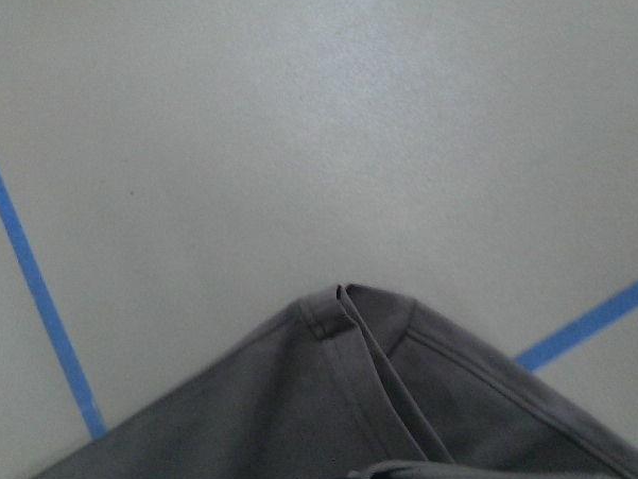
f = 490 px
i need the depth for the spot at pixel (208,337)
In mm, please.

approximately 255 mm

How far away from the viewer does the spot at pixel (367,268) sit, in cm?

approximately 24.9 cm

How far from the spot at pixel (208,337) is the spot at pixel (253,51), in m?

approximately 0.168 m

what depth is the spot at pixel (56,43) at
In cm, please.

approximately 31.9 cm

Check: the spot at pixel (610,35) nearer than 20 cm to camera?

no

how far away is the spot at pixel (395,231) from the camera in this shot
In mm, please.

approximately 251 mm

